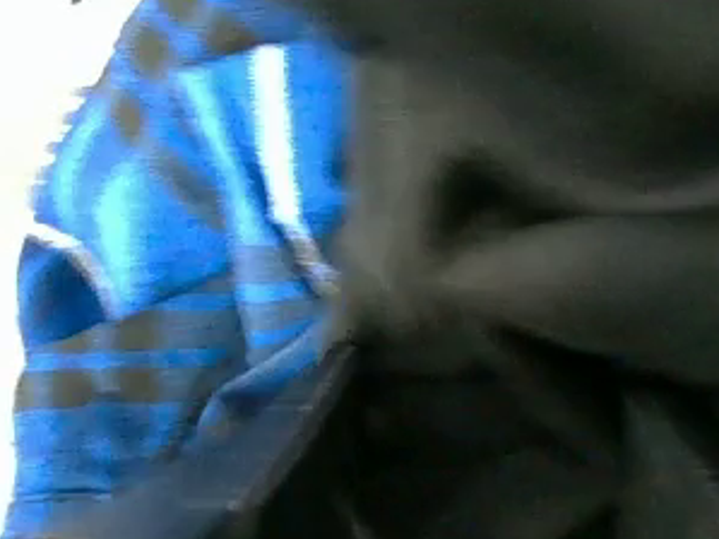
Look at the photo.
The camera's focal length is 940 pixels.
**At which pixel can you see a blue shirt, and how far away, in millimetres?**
171,241, 153 mm

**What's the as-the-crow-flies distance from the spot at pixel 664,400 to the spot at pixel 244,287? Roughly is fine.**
About 65 mm.

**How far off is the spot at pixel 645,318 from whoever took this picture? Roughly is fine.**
About 108 mm.

